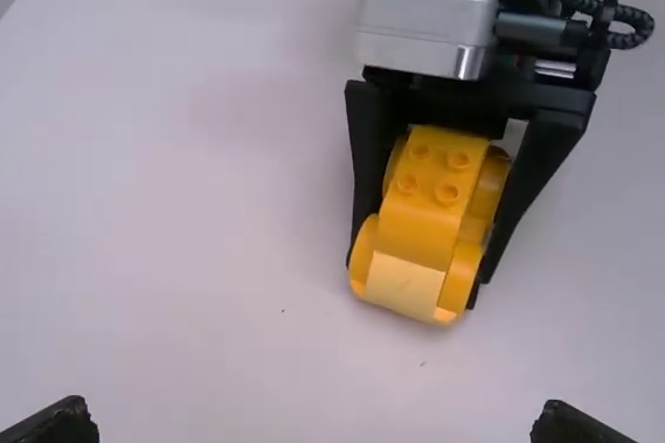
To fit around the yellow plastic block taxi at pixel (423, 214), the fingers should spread 49 millimeters.
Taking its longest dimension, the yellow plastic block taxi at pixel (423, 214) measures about 83 millimeters.
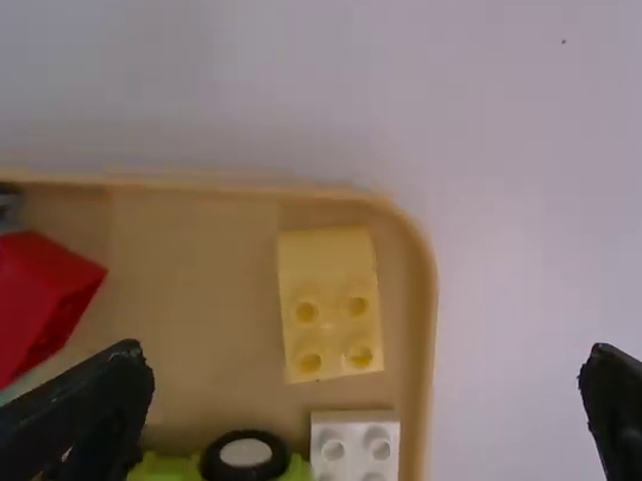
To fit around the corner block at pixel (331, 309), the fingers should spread 32 millimeters.
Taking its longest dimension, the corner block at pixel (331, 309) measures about 49 millimeters.
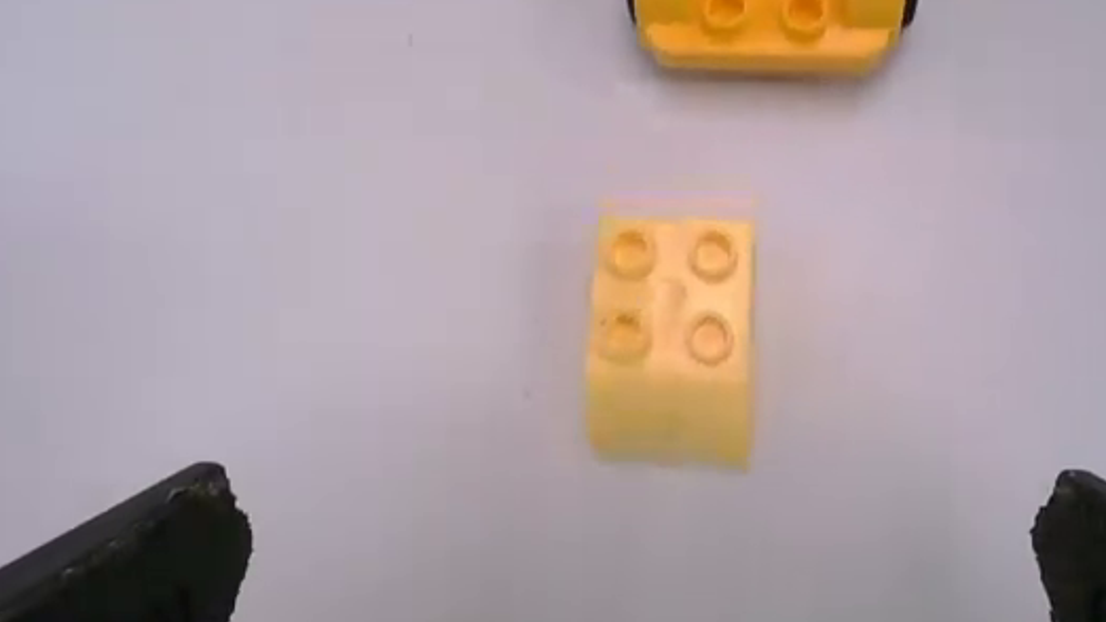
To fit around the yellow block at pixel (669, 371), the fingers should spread 31 millimeters.
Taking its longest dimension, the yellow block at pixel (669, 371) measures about 48 millimeters.
